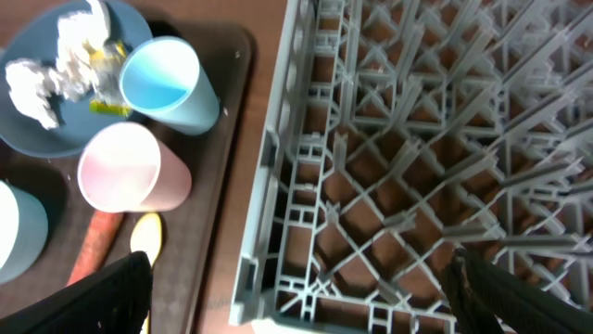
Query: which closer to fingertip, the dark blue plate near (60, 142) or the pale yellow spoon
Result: pale yellow spoon
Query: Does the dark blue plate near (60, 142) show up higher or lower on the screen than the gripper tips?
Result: higher
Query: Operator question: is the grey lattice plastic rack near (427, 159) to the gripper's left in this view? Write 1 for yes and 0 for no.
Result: 0
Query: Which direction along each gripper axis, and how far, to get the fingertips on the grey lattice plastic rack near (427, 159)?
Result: 13.2 cm right, 4.7 cm down, 20.4 cm forward
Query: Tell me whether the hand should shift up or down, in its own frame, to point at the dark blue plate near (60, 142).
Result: down
